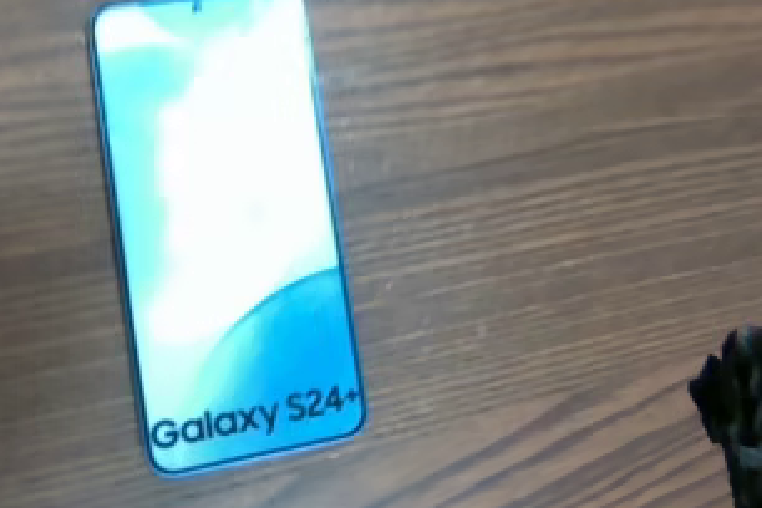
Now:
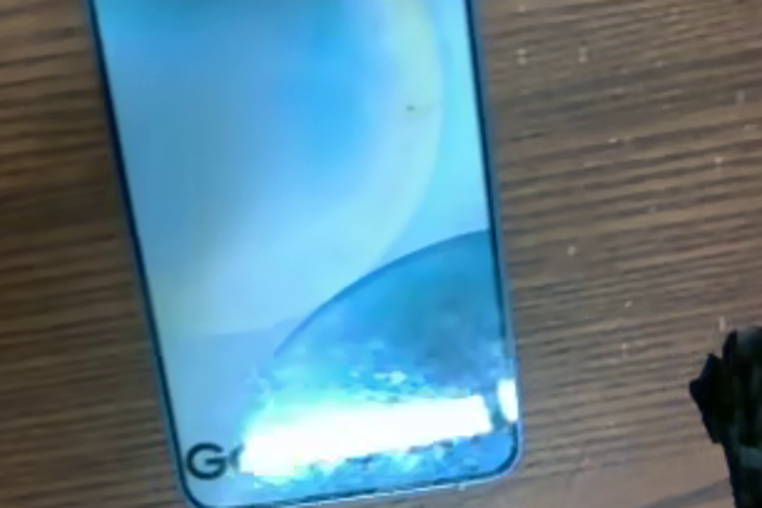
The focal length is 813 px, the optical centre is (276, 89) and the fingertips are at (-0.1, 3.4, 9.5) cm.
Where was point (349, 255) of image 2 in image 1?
[254, 285]
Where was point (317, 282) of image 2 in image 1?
[234, 304]
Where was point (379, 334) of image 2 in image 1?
[274, 341]
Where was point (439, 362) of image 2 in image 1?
[312, 360]
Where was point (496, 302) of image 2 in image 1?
[346, 317]
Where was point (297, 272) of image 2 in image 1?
[224, 299]
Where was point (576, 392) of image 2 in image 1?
[399, 382]
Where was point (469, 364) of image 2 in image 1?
[331, 362]
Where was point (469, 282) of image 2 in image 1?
[328, 303]
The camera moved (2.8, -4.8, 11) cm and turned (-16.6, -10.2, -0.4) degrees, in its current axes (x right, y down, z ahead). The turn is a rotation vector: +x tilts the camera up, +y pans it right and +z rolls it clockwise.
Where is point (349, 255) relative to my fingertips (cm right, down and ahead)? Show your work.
Same point in image 1: (254, 285)
Lens distortion: small
With the camera's turn undone = (254, 285) rotated by (16.6, 10.2, 0.4) degrees = (399, 46)
Disparity in y = 46 - 255 = -209 px
Pixels from centre = 46 - 89 = -43 px
Depth = (focal length * move down - pixels from centre * move ahead) / disparity = (813 * (-4.8) - (-43) * 11) / (-209) = (-3902.4 - (-473)) / (-209) = -3429.4 / (-209) = 16.4 cm
Right of the camera = (x - centre x) * depth / focal length = (349 - 276) * 16.4 / 813 = 1.5 cm
Down from the camera = (y - centre y) * depth / focal length = (255 - 89) * 16.4 / 813 = 3.3 cm
From the fingertips = (right, down, depth) - fingertips = (1.5, 3.3, 16.4) - (-0.1, 3.4, 9.5) = (1.6, -0.1, 6.9) cm
Between the fingers? no
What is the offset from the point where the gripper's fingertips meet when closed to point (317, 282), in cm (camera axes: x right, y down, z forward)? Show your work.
Same point in image 1: (234, 304)
Lens distortion: small
With the camera's turn undone = (234, 304) rotated by (16.6, 10.2, 0.4) degrees = (379, 64)
Disparity in y = 64 - 282 = -218 px
Pixels from centre = 64 - 89 = -25 px
Depth = (focal length * move down - pixels from centre * move ahead) / disparity = (813 * (-4.8) - (-25) * 11) / (-218) = (-3902.4 - (-275)) / (-218) = -3627.4 / (-218) = 16.6 cm
Right of the camera = (x - centre x) * depth / focal length = (317 - 276) * 16.6 / 813 = 0.8 cm
Down from the camera = (y - centre y) * depth / focal length = (282 - 89) * 16.6 / 813 = 3.9 cm
From the fingertips = (right, down, depth) - fingertips = (0.8, 3.9, 16.6) - (-0.1, 3.4, 9.5) = (0.9, 0.5, 7.1) cm
Between the fingers? no
